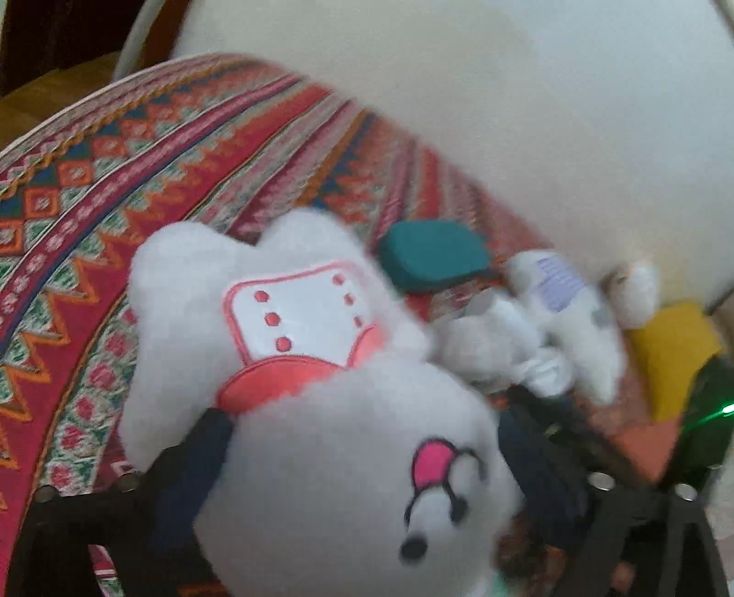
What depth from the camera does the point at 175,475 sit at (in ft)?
0.19

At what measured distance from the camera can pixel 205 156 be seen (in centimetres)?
23.8

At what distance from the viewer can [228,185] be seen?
0.761ft

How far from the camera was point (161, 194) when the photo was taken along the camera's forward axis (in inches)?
7.41

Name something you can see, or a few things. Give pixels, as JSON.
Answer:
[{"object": "pink collar", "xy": [317, 367]}]

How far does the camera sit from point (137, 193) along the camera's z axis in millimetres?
174

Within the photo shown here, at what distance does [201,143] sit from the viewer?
0.803 ft
